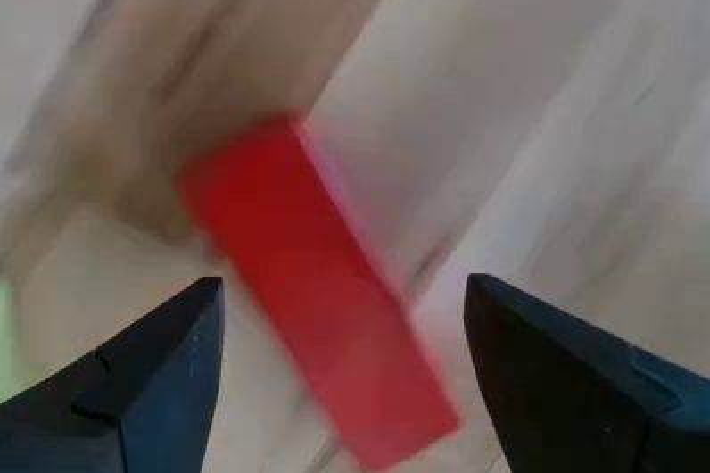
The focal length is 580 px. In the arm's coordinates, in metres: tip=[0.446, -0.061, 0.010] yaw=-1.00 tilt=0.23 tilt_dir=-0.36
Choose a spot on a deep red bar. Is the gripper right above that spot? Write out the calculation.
Deep red bar: pixel (255, 188)
Where the gripper would land: (345, 288)
Error right in the picture ≈ -0.017 m
Error up in the picture ≈ 0.020 m
Picture right, in the arm's axes = (cos(yaw), sin(yaw)) = (cos(-1.00), sin(-1.00)) = (0.540, -0.841)
Picture up, in the arm's axes = (-sin(yaw), cos(yaw)) = (0.841, 0.540)
Move = error right * picture right + error up * picture up = -0.017 * (0.540, -0.841) + 0.020 * (0.841, 0.540) = (0.008, 0.025) m
Goal = tip + move = (0.446, -0.061) + (0.008, 0.025) = (0.454, -0.036) m
Length of the move = sqrt(0.008^2 + 0.025^2) = 0.026 m
Lined up (within 0.02 m)? 0.026 >= 0.02, so no
